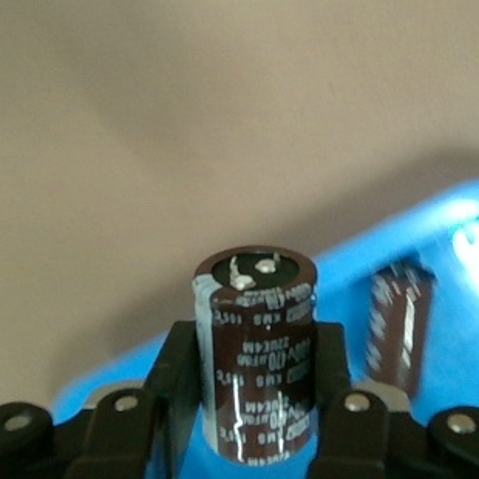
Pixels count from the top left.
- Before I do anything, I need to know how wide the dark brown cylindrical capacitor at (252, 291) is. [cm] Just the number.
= 2.6
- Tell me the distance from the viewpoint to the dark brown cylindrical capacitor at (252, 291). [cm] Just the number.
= 13.7
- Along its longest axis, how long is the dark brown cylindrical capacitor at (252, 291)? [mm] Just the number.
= 53
